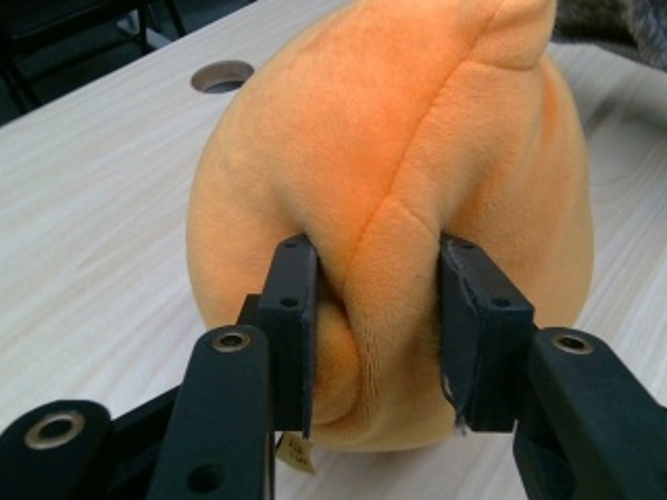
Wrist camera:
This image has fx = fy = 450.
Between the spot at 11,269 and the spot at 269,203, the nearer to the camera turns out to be the spot at 269,203.
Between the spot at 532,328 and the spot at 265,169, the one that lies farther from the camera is the spot at 265,169.
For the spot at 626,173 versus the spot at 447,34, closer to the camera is the spot at 447,34.
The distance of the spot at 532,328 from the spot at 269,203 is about 0.065 m.
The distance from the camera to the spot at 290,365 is 0.075 m.
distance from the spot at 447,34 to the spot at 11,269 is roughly 0.245 m
